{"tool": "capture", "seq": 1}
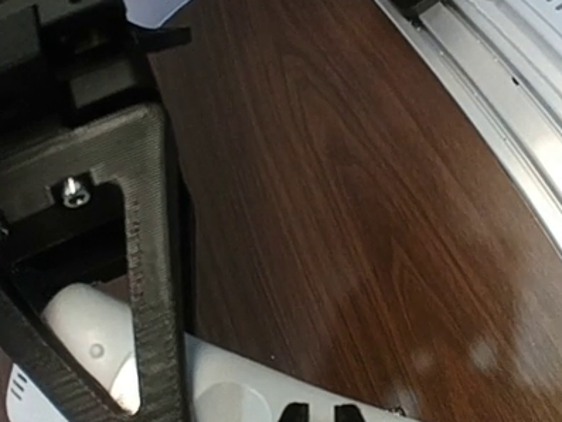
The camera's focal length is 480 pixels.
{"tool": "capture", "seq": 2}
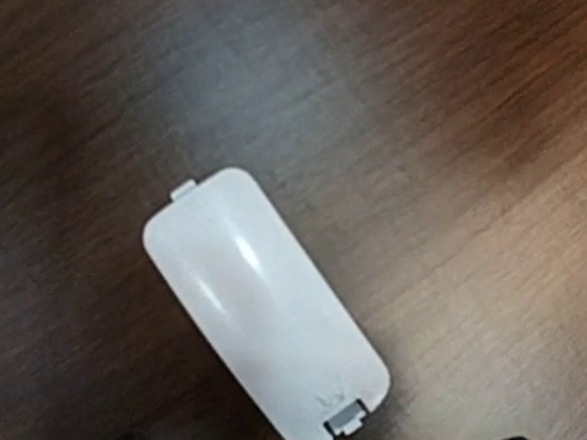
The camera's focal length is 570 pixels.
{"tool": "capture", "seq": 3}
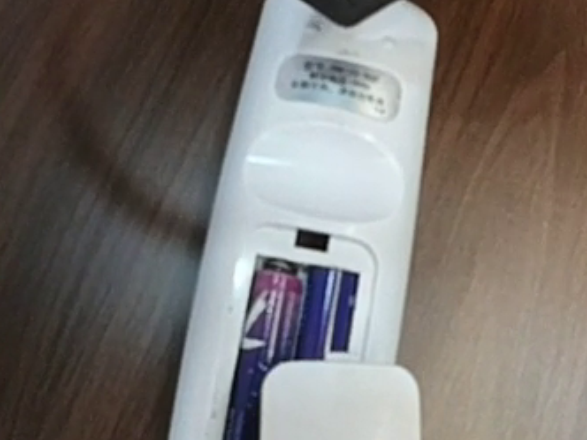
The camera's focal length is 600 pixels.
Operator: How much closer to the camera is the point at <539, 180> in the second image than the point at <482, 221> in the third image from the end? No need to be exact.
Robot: 0.14 m
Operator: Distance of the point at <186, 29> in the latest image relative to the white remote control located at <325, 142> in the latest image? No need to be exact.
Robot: 0.06 m
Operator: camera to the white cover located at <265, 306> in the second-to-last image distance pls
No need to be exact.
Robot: 0.12 m
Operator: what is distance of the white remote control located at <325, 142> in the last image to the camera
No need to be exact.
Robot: 0.12 m
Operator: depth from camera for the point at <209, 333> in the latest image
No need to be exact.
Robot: 0.12 m
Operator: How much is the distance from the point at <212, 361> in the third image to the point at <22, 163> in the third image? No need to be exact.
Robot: 0.07 m
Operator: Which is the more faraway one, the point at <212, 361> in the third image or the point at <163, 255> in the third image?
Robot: the point at <163, 255> in the third image
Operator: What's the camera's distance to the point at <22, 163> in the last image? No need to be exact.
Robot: 0.14 m
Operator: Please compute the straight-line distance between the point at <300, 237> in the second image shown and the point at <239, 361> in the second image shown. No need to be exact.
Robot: 0.03 m
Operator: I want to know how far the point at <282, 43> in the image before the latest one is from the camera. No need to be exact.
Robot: 0.12 m
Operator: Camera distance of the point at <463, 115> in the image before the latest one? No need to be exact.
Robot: 0.13 m
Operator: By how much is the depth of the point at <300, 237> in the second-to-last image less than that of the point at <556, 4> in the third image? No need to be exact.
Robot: 0.04 m
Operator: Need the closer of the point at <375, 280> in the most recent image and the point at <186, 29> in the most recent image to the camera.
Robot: the point at <375, 280> in the most recent image
